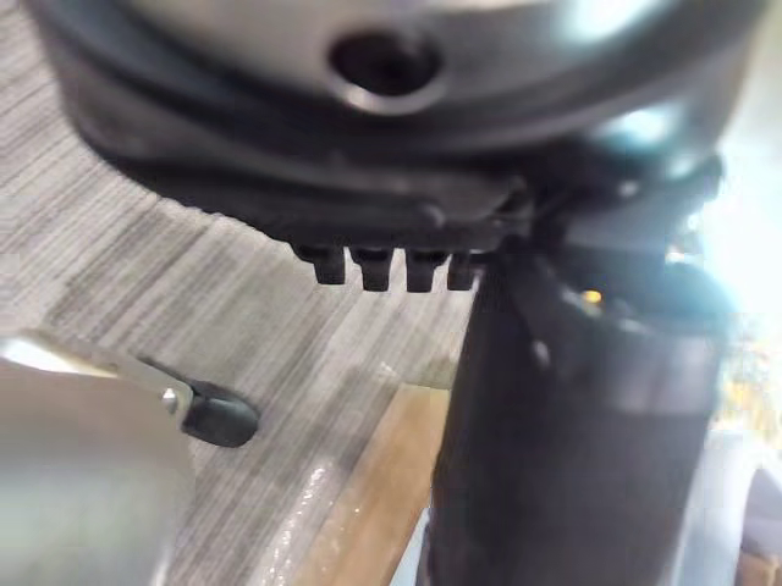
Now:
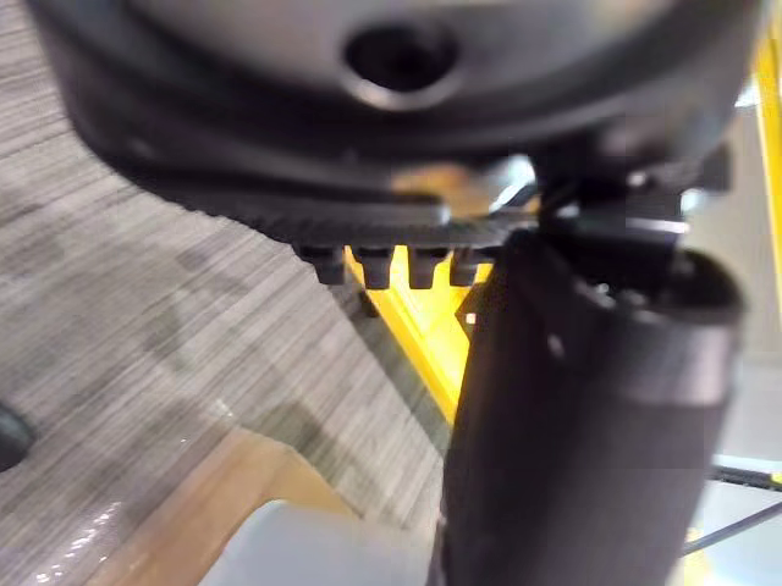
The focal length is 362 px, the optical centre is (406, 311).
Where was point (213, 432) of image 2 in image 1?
[385, 391]
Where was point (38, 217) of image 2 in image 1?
[211, 239]
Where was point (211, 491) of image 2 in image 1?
[401, 438]
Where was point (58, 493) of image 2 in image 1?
[286, 455]
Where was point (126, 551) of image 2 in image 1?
[348, 495]
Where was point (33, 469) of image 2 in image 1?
[264, 438]
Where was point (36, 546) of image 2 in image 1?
[279, 499]
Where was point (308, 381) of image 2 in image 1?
[451, 334]
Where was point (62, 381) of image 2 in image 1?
[266, 366]
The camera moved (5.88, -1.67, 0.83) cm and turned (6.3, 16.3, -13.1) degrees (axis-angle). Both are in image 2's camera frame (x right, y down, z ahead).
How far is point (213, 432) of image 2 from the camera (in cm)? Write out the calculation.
Match in image 1: (385, 391)
Lens distortion: small
Corrected for the turn = (385, 391) rotated by (-6.3, -16.3, 13.1) degrees = (250, 421)
Parallax in x = 250 − 213 = 37 px
Pixels from centre = 250 − 406 = -156 px
Depth = (focal length × move right − pixels from centre × move ahead) ÷ parallax = (362 × 5.88 − (-156) × 0.83) ÷ 37 = (2128.56 − (-129.48)) ÷ 37 = 2258.04 ÷ 37 = 61.0 cm
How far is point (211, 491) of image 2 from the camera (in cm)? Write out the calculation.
Match in image 1: (401, 438)
Lens distortion: small
Corrected for the turn = (401, 438) rotated by (-6.3, -16.3, 13.1) degrees = (255, 476)
Parallax in x = 255 − 211 = 44 px
Pixels from centre = 255 − 406 = -151 px
Depth = (focal length × move right − pixels from centre × move ahead) ÷ parallax = (362 × 5.88 − (-151) × 0.83) ÷ 44 = (2128.56 − (-125.33)) ÷ 44 = 2253.89 ÷ 44 = 51.2 cm
